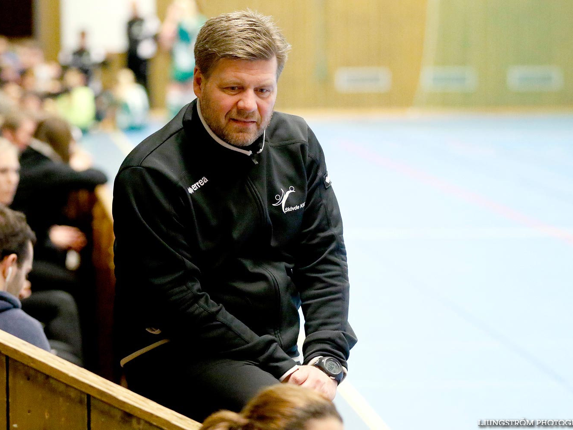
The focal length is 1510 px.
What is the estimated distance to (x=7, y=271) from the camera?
4524mm

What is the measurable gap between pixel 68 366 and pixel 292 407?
857 millimetres

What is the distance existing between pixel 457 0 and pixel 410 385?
26.6 m

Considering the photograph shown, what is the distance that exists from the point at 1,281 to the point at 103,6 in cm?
2439

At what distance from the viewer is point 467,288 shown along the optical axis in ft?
32.5

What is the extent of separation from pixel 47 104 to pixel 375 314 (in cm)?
1137

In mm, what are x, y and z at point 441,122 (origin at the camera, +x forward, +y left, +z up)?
(28672, -2958, 1757)

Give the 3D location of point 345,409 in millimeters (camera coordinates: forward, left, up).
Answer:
(6405, -252, -826)

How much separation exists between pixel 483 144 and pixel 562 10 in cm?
1160

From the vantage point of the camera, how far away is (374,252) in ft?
38.4

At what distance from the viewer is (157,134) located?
3.91m

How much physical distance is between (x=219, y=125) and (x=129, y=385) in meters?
0.76

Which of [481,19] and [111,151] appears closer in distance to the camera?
[111,151]

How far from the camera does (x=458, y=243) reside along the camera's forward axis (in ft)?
40.0

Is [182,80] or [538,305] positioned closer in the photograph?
[538,305]

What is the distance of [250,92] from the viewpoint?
148 inches

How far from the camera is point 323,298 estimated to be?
419 cm

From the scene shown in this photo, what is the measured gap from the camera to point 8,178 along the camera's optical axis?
21.9ft

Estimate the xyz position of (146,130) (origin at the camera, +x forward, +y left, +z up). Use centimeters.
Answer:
(2437, 227, 137)

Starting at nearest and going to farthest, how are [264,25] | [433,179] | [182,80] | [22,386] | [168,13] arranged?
[22,386] < [264,25] < [433,179] < [182,80] < [168,13]

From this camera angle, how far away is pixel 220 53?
12.1ft

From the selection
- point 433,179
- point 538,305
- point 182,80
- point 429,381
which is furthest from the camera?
point 182,80

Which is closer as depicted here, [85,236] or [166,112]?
[85,236]
